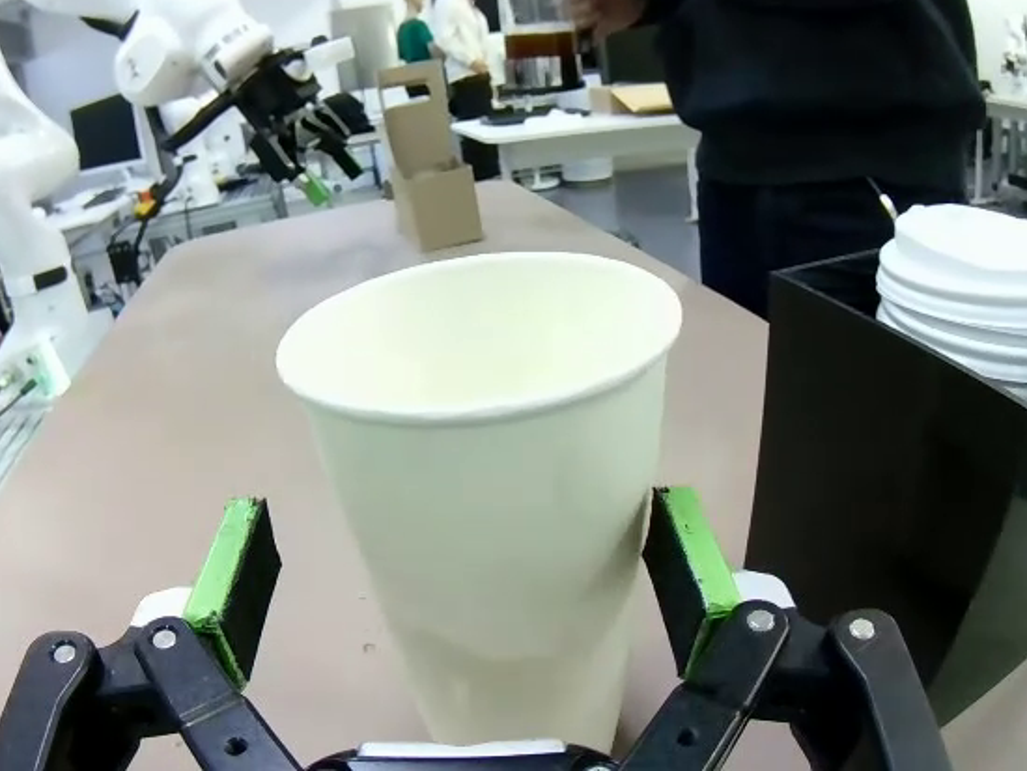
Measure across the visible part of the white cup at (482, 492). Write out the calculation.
Real span ≈ 6.8 cm
Opposite edges: (325, 468), (645, 518)
Apparent span = √((645 - 325)² + (518 - 468)²) = 324 px
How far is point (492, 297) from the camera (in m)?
0.185
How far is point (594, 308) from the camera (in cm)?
17.0
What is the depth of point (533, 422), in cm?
10.9
